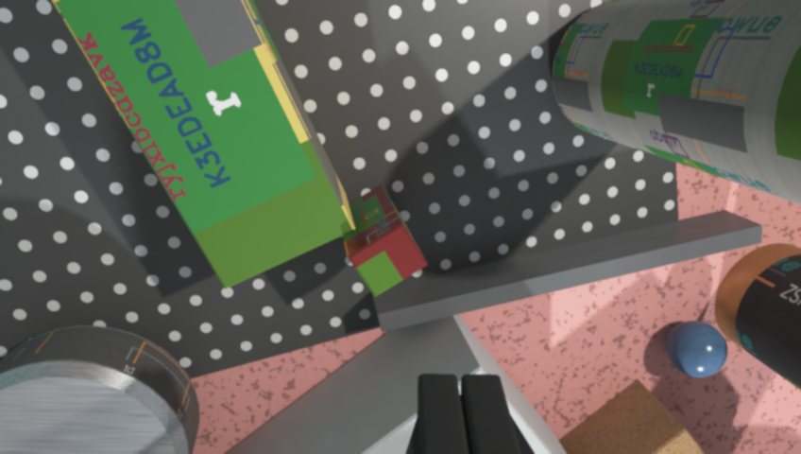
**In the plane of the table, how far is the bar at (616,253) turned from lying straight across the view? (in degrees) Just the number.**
10

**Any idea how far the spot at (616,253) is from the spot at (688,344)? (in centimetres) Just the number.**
6

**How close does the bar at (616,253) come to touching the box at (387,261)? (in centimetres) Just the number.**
2

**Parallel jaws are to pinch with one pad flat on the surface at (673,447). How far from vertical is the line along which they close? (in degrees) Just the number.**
0

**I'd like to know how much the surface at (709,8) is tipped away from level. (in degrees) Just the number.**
90

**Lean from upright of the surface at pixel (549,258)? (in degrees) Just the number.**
0

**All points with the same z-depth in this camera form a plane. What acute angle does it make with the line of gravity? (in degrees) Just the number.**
70

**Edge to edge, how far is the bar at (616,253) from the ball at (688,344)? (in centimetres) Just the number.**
4

